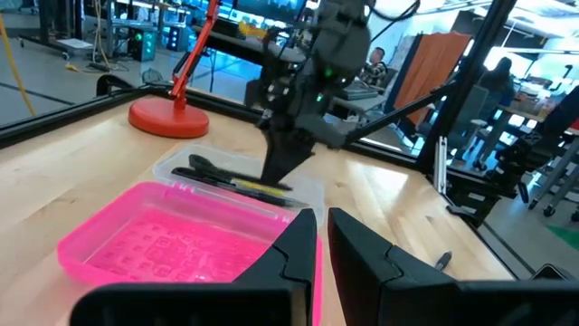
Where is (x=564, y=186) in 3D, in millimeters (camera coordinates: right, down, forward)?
(3368, 246, 3575)

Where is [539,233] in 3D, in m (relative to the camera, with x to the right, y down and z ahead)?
(2.577, 0.697, 3.012)

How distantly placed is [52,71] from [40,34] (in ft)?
3.284

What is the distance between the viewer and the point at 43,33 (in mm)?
3902

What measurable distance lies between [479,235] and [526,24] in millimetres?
5224

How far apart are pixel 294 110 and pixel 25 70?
4208 millimetres

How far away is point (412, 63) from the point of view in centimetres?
427.4

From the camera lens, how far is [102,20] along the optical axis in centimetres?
414.0

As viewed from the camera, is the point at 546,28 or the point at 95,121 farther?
the point at 546,28

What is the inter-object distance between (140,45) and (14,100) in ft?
8.039

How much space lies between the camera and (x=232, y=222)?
0.348m

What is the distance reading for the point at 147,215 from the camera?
329 mm

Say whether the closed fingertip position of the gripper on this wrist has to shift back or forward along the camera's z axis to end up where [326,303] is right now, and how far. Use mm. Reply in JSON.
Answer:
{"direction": "forward", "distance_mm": 185}

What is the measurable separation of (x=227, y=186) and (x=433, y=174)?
57.3 cm

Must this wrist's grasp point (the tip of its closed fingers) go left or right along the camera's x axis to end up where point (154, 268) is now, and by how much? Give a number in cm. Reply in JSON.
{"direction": "left", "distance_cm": 13.7}

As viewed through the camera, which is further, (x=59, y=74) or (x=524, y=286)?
(x=59, y=74)

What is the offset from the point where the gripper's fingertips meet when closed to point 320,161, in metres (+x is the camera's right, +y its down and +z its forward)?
(0.054, -0.029, 0.545)

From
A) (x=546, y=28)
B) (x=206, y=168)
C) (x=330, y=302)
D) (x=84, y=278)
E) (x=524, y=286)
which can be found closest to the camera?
(x=524, y=286)

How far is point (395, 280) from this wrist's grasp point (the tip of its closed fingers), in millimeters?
54

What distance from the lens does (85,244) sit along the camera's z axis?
25.7cm

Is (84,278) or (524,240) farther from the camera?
(524,240)

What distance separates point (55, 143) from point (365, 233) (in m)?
0.491

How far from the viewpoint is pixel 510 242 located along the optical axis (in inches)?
103.66

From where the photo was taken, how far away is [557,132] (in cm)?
70.7

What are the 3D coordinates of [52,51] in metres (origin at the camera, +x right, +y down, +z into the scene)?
(-3.389, -1.629, 4.108)

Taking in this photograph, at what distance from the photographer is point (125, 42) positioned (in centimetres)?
450.9

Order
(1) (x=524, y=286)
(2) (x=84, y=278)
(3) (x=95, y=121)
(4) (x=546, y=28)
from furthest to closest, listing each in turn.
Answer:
(4) (x=546, y=28) > (3) (x=95, y=121) > (2) (x=84, y=278) > (1) (x=524, y=286)
